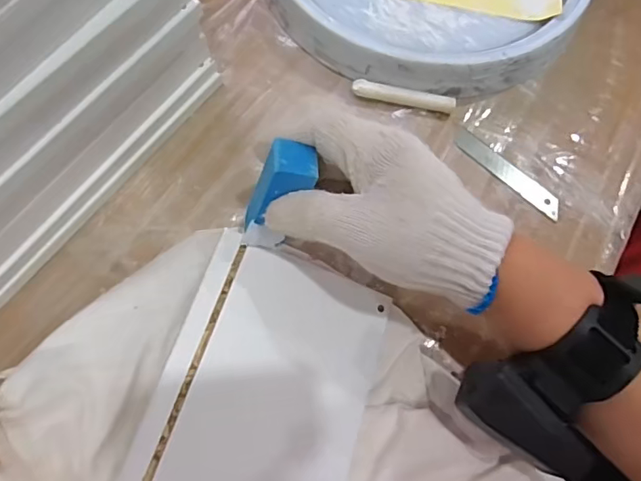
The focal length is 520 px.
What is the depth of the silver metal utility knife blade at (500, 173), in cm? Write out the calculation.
Edge pixels: (455, 132), (559, 214)
Actual size ≈ 10.1 cm
Size in pixels = √((559 − 455)² + (214 − 132)²) = 132 px
Depth = focal length × actual size ÷ size in pixels = 520 × 10.1 ÷ 132 = 39.8 cm
